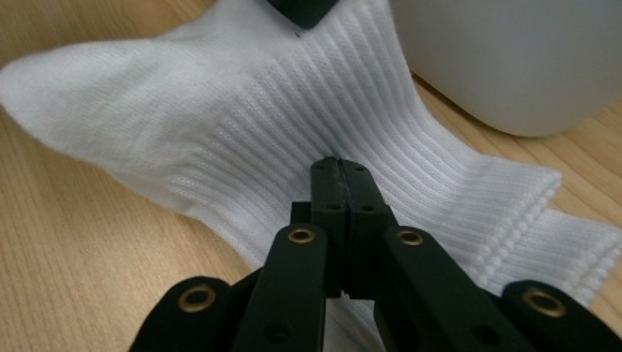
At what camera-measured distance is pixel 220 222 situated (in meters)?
0.098

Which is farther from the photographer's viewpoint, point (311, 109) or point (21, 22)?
point (21, 22)

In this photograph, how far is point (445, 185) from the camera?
0.383 feet

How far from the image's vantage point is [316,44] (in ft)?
0.325

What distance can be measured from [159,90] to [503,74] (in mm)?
112

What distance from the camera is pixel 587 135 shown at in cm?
13.7

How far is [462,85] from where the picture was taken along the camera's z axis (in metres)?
0.127

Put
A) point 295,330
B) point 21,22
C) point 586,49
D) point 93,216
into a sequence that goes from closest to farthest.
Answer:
point 295,330 < point 586,49 < point 93,216 < point 21,22

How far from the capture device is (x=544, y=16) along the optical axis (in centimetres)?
9.1

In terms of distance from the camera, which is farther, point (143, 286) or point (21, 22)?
point (21, 22)

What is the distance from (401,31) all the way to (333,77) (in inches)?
2.20

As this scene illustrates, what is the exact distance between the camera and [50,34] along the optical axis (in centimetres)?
15.7

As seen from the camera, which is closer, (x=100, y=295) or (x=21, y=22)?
(x=100, y=295)

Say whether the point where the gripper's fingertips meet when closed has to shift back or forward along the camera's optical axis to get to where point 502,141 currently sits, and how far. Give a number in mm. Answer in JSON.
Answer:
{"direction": "forward", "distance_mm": 21}

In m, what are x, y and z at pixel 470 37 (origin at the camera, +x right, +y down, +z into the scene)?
(0.056, -0.049, 0.111)

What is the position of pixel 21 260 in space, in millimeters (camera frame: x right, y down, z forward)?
(-99, 29, 109)

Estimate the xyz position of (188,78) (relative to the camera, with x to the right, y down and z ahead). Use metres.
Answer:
(-0.033, -0.027, 0.087)

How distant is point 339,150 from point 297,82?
0.027 metres

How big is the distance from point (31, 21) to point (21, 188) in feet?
0.322

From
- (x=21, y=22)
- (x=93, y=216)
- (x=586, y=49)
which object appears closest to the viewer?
(x=586, y=49)

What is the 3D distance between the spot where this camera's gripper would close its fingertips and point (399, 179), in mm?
24

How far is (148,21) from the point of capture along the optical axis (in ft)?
0.534

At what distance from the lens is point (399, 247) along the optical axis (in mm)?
67

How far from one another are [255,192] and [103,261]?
0.060 meters

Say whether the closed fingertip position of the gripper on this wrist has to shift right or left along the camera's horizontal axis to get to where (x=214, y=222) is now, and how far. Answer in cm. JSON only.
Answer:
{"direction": "left", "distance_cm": 3.8}

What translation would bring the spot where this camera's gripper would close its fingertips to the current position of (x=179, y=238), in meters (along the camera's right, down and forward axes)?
(-0.056, 0.016, 0.001)

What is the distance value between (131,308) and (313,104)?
0.288ft
